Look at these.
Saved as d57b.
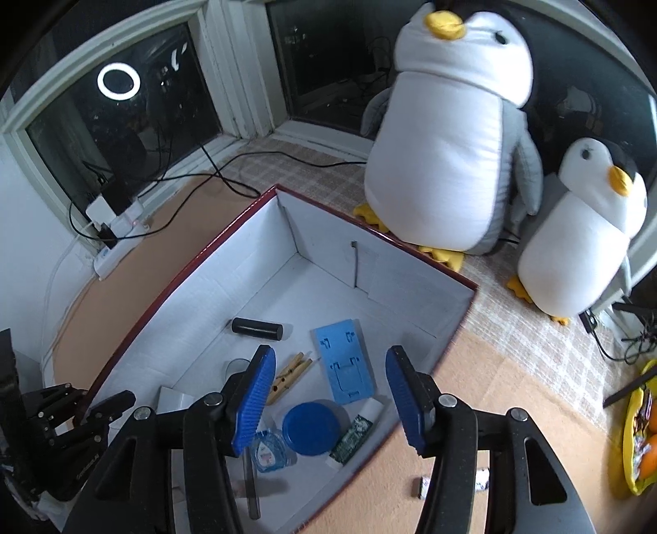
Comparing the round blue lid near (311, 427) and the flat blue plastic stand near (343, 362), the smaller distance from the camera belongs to the round blue lid.
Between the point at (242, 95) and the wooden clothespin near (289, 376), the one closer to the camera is the wooden clothespin near (289, 376).
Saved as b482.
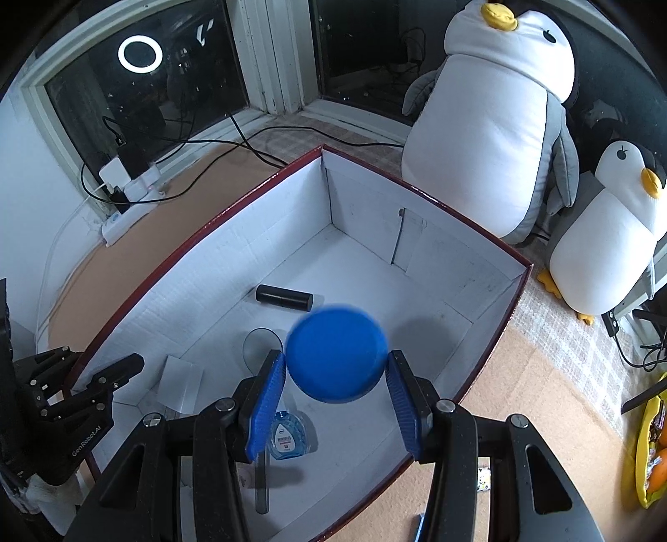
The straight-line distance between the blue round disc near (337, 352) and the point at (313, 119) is 0.483 m.
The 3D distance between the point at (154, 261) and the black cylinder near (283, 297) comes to 0.208 m.
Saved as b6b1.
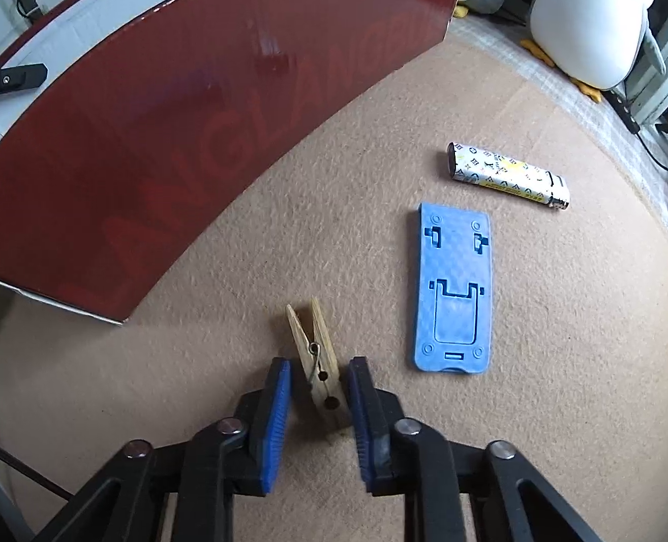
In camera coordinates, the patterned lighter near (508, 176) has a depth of 0.147 m.
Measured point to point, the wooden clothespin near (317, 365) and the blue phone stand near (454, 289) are 0.068 m apart.
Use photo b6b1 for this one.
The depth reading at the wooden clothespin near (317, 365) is 0.119 m.
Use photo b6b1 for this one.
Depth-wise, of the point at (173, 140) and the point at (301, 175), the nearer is the point at (173, 140).
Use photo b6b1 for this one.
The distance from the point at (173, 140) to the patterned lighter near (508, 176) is 0.159 m.
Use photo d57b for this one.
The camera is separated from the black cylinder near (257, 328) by 0.240 m.
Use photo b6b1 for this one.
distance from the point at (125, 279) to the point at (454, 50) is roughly 0.282 m
